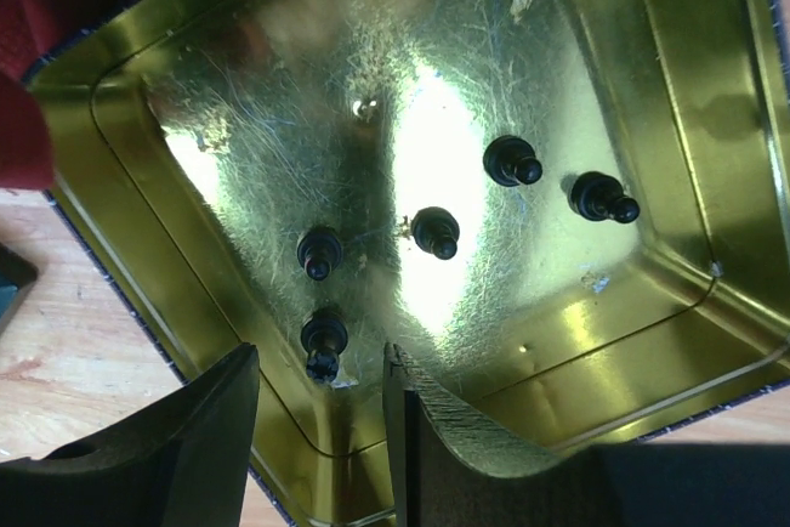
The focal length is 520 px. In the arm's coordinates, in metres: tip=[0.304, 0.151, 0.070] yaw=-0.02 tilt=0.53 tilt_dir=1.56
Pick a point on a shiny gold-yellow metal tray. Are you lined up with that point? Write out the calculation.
Shiny gold-yellow metal tray: at (755, 194)
Where the gripper would land: (326, 297)
Error right in the image ≈ 0.125 m
Error up in the image ≈ 0.044 m
Image right, in the arm's axes = (cos(yaw), sin(yaw)) = (cos(-0.02), sin(-0.02)) = (1.000, -0.020)
Image up, in the arm's axes = (-sin(yaw), cos(yaw)) = (0.020, 1.000)
Move = error right × image right + error up × image up = 0.125 × (1.000, -0.020) + 0.044 × (0.020, 1.000) = (0.126, 0.041) m
Target = tip + move = (0.304, 0.151) + (0.126, 0.041) = (0.430, 0.192) m
Distance to move = √(0.126² + 0.041²) = 0.133 m
Lined up (within 0.02 m)? 0.133 ≥ 0.02, so no
